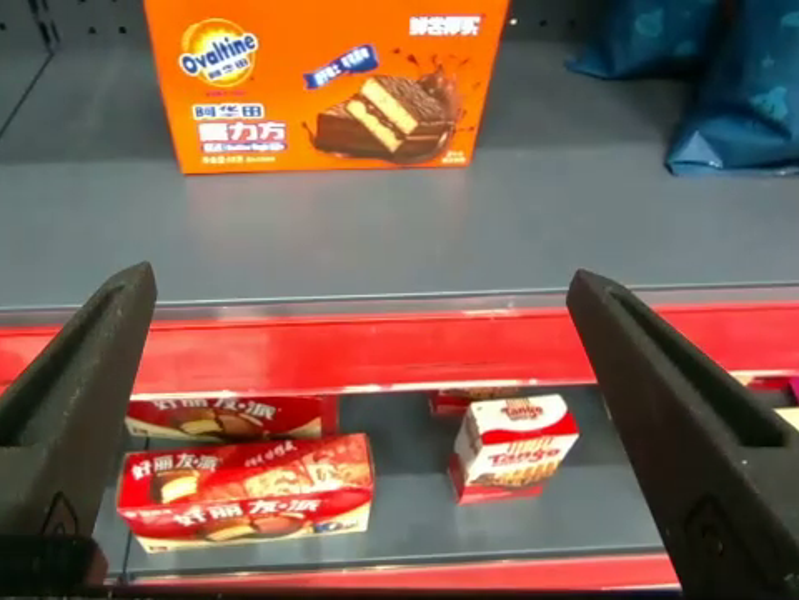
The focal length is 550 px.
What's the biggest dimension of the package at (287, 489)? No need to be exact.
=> 242 millimetres.
